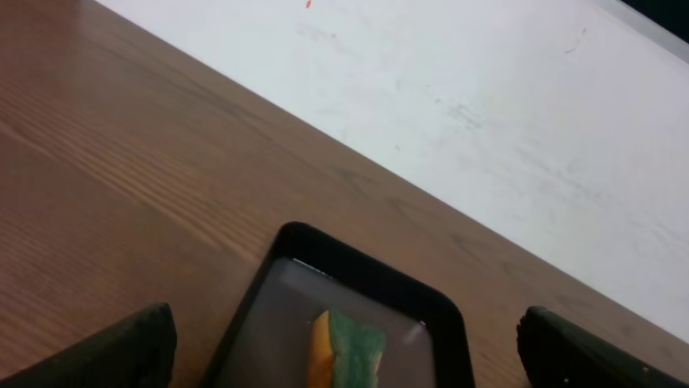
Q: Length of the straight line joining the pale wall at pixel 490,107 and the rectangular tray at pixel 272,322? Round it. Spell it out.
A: forty-five centimetres
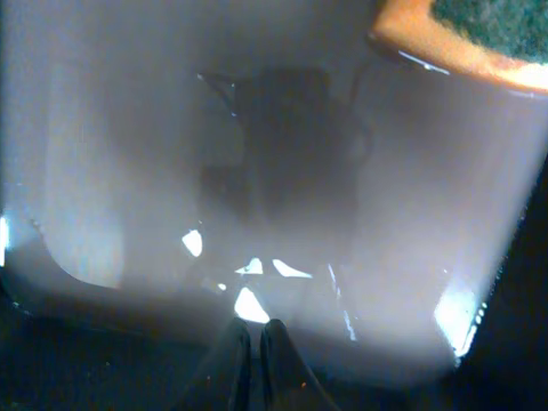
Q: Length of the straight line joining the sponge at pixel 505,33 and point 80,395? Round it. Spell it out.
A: fifteen centimetres
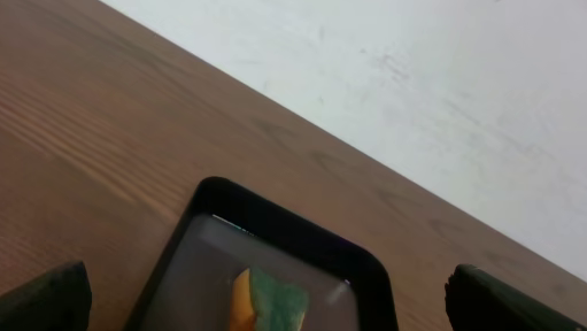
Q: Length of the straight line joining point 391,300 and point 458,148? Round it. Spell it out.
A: thirty-eight centimetres
